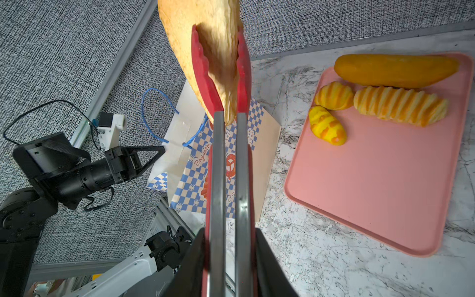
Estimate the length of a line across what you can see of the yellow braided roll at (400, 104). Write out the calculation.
True size ≈ 6.2 cm
Edges: (397, 121), (403, 89)
Apparent size = √((403 - 397)² + (121 - 89)²) = 33 px
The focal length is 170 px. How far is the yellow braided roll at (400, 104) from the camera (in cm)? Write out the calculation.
Distance = focal length · true size / apparent size = 170 · 6.2 / 33 = 31.9 cm
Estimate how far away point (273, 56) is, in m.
0.68
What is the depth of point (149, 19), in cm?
62.2
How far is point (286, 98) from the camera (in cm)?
56.1
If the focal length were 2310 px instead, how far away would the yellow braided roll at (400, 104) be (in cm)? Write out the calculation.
Distance = focal length · true size / apparent size = 2310 · 6.2 / 33 = 434.0 cm
